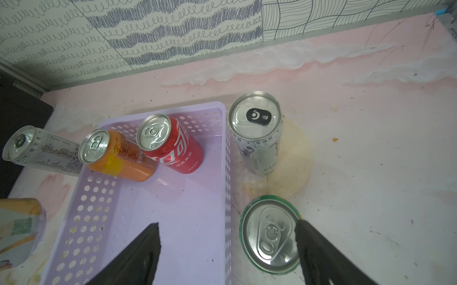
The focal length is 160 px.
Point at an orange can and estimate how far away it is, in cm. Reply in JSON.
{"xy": [110, 154], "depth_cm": 23.8}
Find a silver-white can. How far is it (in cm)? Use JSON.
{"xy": [254, 113], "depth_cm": 16.3}
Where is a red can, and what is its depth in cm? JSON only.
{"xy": [165, 140], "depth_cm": 21.4}
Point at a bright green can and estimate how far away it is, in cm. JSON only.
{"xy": [270, 218], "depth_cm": 15.2}
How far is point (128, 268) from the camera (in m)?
0.068
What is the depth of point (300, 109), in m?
0.311
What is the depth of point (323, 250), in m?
0.069
